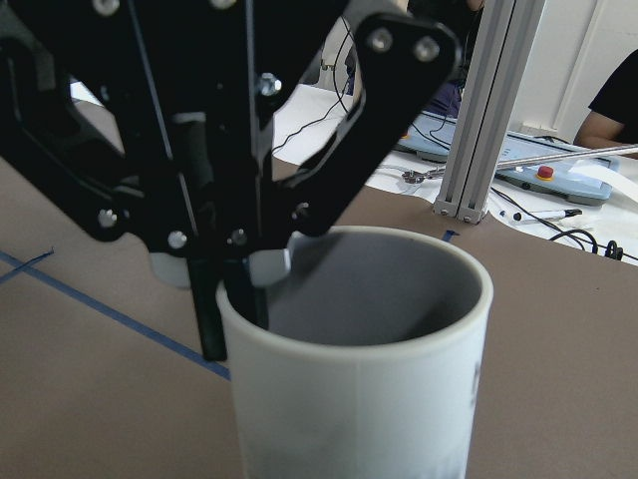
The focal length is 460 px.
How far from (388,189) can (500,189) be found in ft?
0.78

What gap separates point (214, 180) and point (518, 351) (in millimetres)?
421

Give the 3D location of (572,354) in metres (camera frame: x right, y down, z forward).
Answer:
(0.252, 0.116, 0.459)

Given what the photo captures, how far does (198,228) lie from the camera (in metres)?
0.14

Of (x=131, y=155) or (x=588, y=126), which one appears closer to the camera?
(x=131, y=155)

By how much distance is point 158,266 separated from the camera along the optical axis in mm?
147

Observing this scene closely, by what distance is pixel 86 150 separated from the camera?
13.3 centimetres

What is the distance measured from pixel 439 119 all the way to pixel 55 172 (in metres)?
1.16

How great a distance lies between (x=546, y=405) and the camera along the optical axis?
1.337 ft

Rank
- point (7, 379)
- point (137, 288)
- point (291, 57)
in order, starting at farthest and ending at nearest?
point (137, 288), point (7, 379), point (291, 57)

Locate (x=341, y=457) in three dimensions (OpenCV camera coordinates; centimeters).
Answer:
(0.6, 6.3, 13.2)

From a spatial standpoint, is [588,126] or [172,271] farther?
[588,126]

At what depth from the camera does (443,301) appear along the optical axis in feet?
0.57

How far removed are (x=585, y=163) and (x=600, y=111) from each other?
0.40 meters

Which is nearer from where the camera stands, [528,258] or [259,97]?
[259,97]

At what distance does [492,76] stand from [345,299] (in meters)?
0.44

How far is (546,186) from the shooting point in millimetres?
923

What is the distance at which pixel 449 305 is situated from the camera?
0.17 meters

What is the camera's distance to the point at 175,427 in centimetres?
36.8

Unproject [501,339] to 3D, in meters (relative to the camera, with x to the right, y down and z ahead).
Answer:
(0.185, 0.104, 0.470)

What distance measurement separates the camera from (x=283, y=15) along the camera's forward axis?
10.6 centimetres

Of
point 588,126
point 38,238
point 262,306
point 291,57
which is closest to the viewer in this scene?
point 291,57
